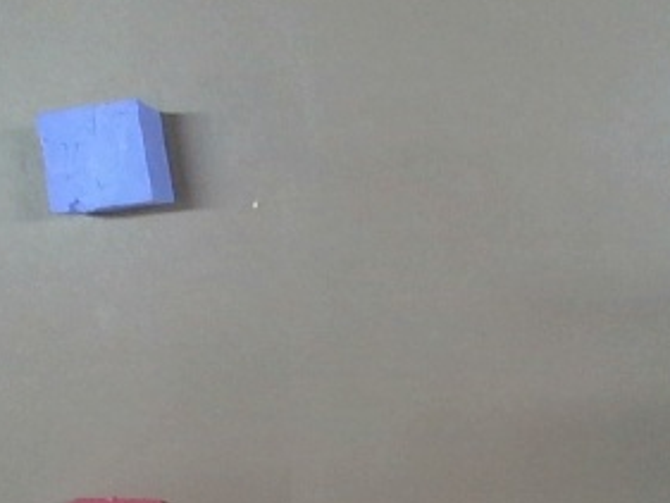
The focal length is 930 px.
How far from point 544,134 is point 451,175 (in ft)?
0.21

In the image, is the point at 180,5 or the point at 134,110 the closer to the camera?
the point at 134,110

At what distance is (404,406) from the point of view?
0.60 meters

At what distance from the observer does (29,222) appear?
612 mm

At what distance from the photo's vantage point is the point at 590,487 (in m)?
0.60

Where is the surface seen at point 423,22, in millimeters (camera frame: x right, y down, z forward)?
(55, -142, 592)

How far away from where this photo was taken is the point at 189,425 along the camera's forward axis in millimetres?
611

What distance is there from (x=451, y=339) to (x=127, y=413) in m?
0.22

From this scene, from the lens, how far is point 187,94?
60.3 cm

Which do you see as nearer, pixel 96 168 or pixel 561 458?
pixel 96 168

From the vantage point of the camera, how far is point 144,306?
1.999 ft

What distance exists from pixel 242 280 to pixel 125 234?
3.21 inches

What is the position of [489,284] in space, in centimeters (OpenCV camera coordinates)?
(10.0, 2.2, 59.5)

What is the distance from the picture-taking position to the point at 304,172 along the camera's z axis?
600mm

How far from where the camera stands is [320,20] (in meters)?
0.59

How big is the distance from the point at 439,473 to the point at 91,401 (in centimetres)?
23.7

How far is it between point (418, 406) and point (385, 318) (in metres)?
0.06

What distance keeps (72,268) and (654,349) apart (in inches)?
15.08

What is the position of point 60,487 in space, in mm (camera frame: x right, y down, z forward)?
(-186, 160, 618)

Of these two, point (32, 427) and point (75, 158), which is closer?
point (75, 158)

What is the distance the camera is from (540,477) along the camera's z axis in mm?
598
